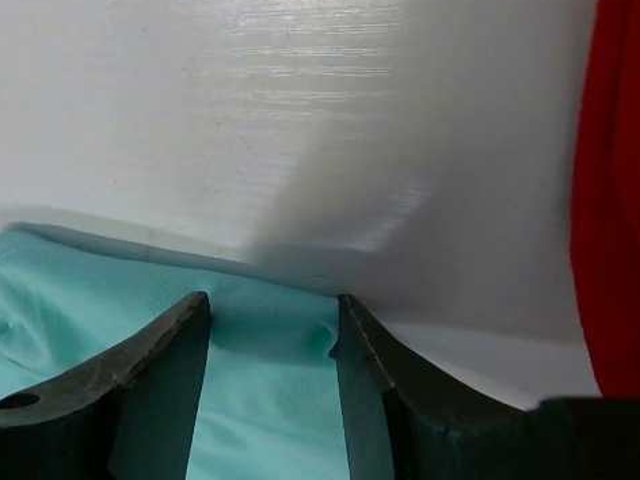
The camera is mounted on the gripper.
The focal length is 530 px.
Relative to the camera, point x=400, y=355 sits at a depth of 10 centimetres.
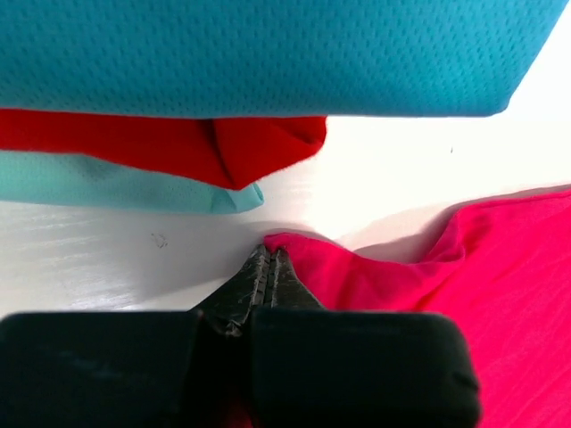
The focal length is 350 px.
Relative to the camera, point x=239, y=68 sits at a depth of 5 centimetres.
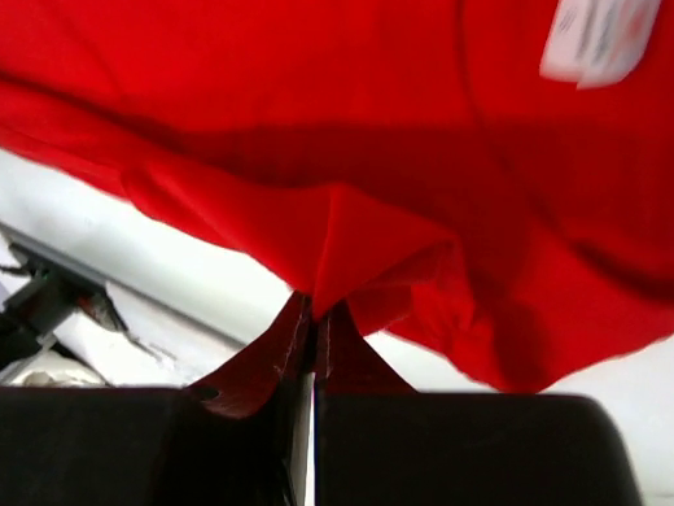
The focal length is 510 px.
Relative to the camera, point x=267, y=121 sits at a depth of 24 centimetres.
